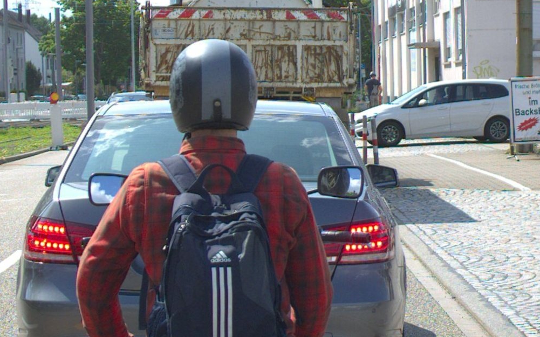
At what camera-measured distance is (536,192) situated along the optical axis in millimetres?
24358

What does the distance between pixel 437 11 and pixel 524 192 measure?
37455mm

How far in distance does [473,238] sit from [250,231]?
45.5 feet

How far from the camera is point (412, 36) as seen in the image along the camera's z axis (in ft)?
237

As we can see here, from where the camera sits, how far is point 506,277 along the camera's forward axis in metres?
14.5

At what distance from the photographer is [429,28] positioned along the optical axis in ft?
222

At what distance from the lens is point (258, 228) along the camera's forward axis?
472 centimetres

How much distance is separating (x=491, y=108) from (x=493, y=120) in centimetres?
31

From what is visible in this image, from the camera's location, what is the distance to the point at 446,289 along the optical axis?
560 inches

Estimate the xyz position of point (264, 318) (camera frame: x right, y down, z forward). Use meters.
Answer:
(-0.01, 0.37, 4.59)

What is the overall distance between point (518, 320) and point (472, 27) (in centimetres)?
4101

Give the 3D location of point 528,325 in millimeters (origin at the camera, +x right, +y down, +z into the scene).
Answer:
(1638, 987, 11703)

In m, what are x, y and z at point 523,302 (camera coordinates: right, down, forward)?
(1.77, 0.93, 12.89)

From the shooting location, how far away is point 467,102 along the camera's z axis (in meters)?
46.3

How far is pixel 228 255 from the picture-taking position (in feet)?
15.2

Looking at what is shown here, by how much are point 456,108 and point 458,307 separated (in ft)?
110

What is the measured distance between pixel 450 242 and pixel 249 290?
1334 centimetres

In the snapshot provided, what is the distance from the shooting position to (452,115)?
46208 millimetres
